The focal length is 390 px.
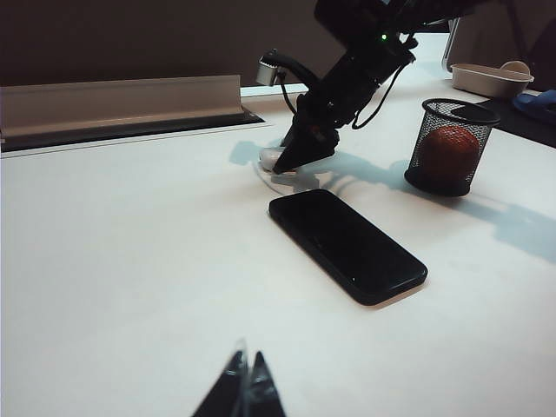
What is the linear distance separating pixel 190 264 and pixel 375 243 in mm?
172

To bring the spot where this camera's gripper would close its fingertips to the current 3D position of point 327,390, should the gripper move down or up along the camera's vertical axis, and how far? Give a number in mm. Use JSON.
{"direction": "down", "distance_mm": 77}

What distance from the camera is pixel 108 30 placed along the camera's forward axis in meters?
0.591

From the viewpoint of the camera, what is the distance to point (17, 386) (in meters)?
0.235

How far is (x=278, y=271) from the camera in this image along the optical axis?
344mm

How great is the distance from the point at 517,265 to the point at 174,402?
13.09 inches

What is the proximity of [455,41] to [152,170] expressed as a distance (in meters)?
0.895

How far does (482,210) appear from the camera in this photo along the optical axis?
47.1 centimetres

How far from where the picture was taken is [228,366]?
0.849ft

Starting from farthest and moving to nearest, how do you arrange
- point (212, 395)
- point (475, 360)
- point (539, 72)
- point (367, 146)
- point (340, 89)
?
point (539, 72) → point (367, 146) → point (340, 89) → point (475, 360) → point (212, 395)

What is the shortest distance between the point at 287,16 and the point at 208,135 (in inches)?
11.96

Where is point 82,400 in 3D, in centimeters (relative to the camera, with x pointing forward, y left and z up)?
(23.1, 11.9, -11.2)

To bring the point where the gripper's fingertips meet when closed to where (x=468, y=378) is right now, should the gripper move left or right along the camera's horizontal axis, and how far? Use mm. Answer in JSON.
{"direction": "right", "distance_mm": 133}

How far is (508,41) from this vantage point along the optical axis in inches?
40.23

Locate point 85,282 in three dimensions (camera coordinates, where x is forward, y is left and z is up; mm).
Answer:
(313, 158, -58)

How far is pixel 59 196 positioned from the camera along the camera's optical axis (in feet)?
1.363

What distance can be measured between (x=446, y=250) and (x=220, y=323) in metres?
0.238

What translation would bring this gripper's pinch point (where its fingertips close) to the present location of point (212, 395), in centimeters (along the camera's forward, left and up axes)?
(11.3, 2.9, -6.0)

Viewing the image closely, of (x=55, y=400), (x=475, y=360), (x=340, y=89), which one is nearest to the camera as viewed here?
(x=55, y=400)

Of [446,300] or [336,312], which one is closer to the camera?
[336,312]

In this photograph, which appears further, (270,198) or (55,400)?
(270,198)

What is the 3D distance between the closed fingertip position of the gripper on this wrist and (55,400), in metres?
0.198

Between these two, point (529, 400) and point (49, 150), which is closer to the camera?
point (529, 400)

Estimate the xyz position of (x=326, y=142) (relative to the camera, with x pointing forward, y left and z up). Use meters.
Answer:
(0.462, -0.048, 0.078)

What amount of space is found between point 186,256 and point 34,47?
1.402ft

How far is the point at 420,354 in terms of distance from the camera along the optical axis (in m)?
0.283

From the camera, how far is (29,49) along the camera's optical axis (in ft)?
1.809
